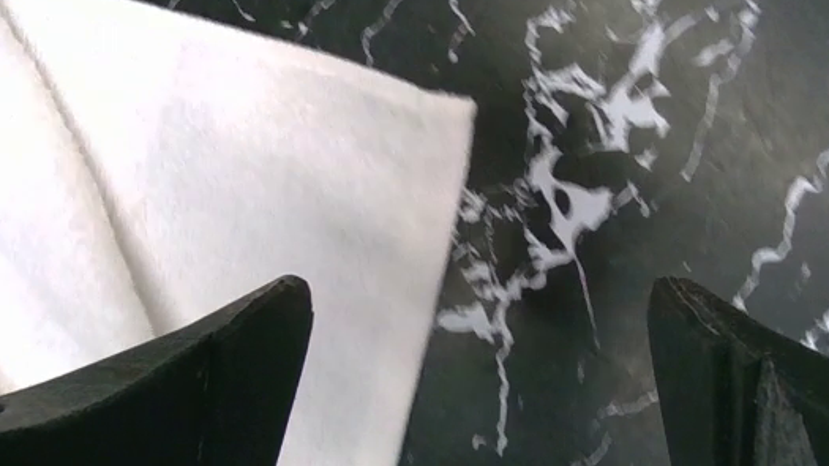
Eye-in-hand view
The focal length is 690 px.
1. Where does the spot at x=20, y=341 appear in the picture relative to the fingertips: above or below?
Below.
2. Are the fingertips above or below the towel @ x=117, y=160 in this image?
Below.
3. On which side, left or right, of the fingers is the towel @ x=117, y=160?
Left.
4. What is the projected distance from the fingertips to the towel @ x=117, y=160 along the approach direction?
2.9 inches.
